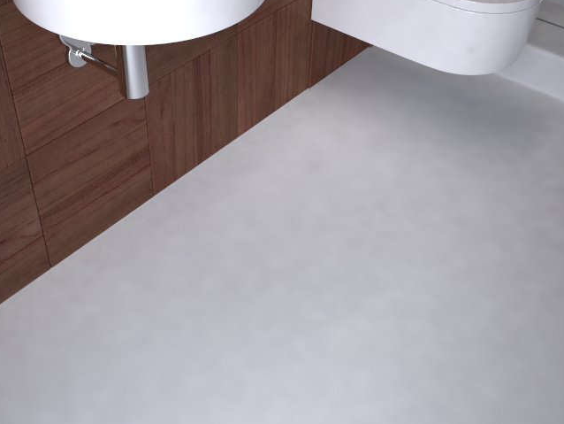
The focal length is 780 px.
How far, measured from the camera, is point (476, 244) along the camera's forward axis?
1.84m

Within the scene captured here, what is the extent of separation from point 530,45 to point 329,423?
1355 millimetres

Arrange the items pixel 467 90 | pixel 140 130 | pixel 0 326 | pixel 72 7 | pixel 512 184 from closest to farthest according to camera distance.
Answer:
pixel 72 7 < pixel 0 326 < pixel 140 130 < pixel 512 184 < pixel 467 90

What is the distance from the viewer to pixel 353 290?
172 cm

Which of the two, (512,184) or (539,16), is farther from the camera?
(539,16)

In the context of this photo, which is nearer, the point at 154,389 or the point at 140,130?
the point at 154,389

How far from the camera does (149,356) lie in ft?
5.16

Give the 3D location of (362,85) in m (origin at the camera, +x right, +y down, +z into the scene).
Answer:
(0.24, -0.38, 2.32)

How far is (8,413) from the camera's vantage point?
147 centimetres

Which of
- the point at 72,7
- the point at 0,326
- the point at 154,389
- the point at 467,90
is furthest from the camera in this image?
the point at 467,90

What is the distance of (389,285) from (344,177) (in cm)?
38

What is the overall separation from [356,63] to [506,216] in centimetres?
75

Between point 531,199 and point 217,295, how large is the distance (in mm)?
840

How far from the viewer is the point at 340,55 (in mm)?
2358

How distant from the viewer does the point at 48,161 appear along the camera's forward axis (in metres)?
1.57

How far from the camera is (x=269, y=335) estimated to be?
63.9 inches

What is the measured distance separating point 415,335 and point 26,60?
94 cm

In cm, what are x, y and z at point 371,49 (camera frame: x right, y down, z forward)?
(28, -52, 248)

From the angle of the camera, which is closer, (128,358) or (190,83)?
(128,358)

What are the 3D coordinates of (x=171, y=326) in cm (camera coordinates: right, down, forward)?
(-23, 24, 163)

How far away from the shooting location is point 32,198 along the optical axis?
1.59 m

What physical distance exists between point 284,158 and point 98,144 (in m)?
0.55

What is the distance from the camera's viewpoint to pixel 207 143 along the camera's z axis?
201 centimetres
